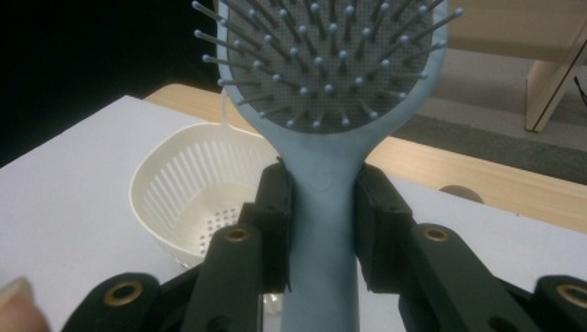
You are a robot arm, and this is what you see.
- I'm trying to figure out if the spot at (42, 206) or the spot at (263, 17) is closer to the camera. Which?
- The spot at (263, 17)
- Estimate the distance between the camera and the spot at (490, 184). Roughly is fine. Write numbers in words.
- Thirty-six centimetres
- From where this photo was taken, how far away is the spot at (350, 194)? Roughly is fine. Write numbers in words.
- Nine centimetres
- Distance between the spot at (490, 184) and the spot at (157, 96) please
Roughly is fine. Write numbers in words.
- Fifty-six centimetres
- What's the as-the-crow-flies distance from the spot at (350, 194) to the spot at (263, 17)? Roughly is fine. Write numbers in words.
- Six centimetres
